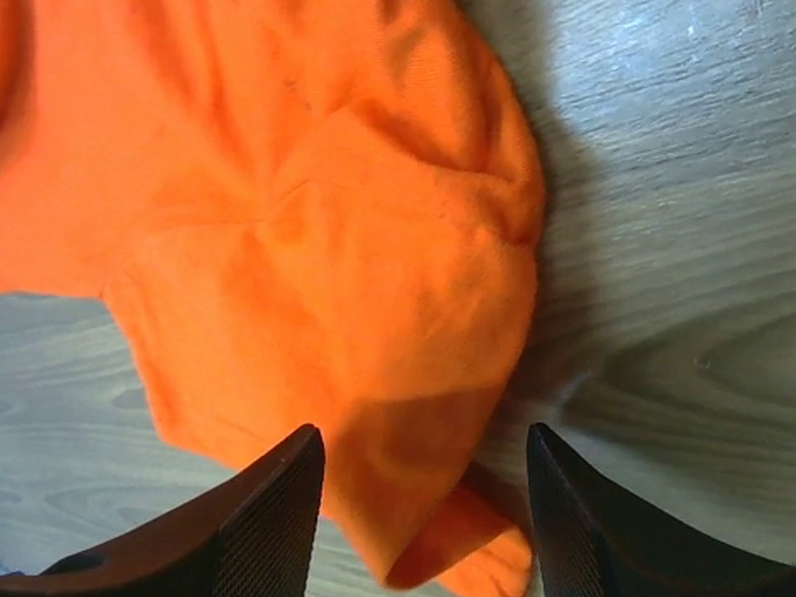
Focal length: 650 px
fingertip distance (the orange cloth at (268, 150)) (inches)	3.3
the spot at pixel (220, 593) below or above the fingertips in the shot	below
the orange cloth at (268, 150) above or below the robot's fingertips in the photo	above
